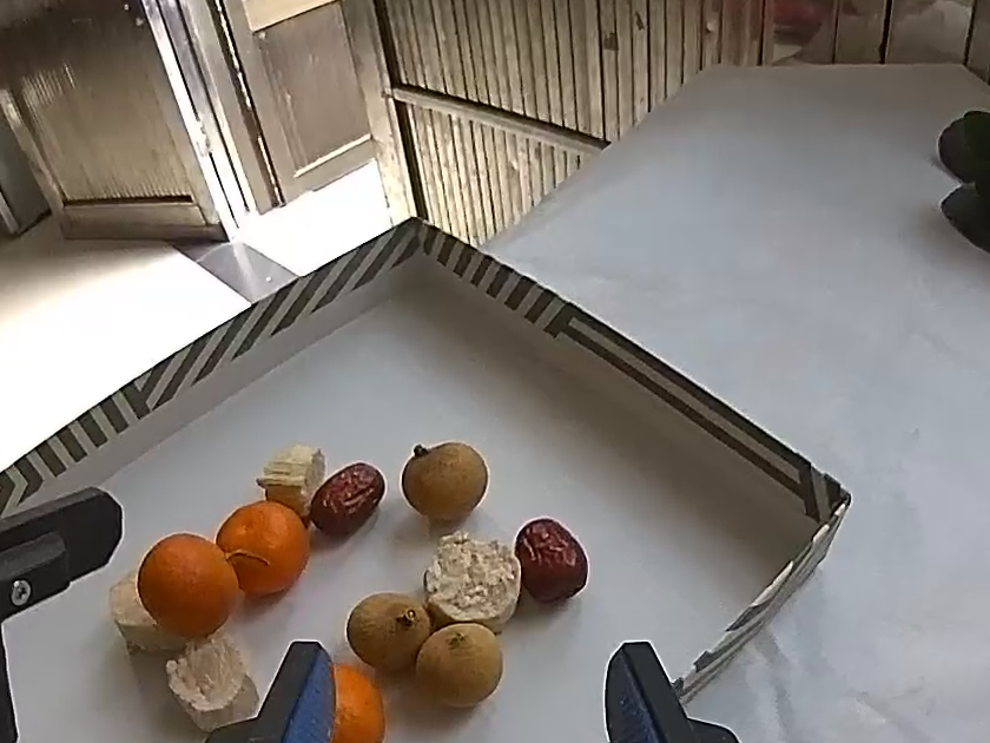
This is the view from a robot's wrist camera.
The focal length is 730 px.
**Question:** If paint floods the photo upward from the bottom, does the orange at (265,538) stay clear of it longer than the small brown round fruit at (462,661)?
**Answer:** Yes

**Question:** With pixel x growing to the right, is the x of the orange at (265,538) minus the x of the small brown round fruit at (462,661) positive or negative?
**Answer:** Negative

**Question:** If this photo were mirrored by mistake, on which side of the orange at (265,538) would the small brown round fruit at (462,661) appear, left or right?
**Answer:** Left

